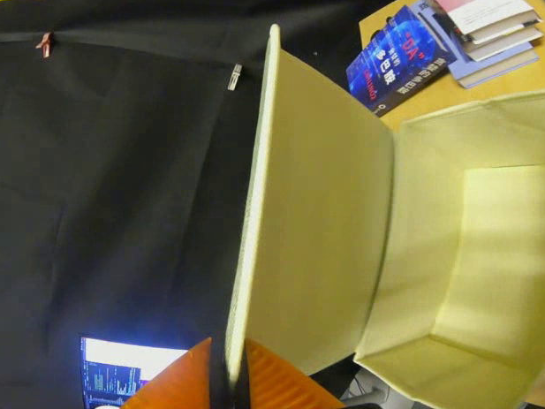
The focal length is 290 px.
How much deeper does the surface at (185, 114) sit in the image than the dark blue book at (398, 61)?
Options: 42 centimeters | 185 centimeters | 113 centimeters | 69 centimeters
Answer: 42 centimeters
How much deeper does the black cloth wall at (73, 201) sit in the image than the surface at (450, 222)?
Options: 15 centimeters | 25 centimeters | 41 centimeters | 67 centimeters
Answer: 41 centimeters
How much deeper does the surface at (247, 55) sit in the image than the lit screen at (122, 374)?
Options: 40 centimeters | 23 centimeters | 14 centimeters | 67 centimeters
Answer: 23 centimeters
How much deeper does the surface at (380, 52) sit in the image than the surface at (325, 208)?
Options: 30 centimeters | 132 centimeters | 63 centimeters
Answer: 30 centimeters
How much deeper does the surface at (351, 22) sit in the image than the surface at (358, 344)?
Options: 44 centimeters | 25 centimeters
Answer: 44 centimeters
how far between the black cloth wall at (73, 201) and the surface at (325, 208)
Options: 144 centimeters | 81 centimeters | 26 centimeters | 46 centimeters
Answer: 81 centimeters
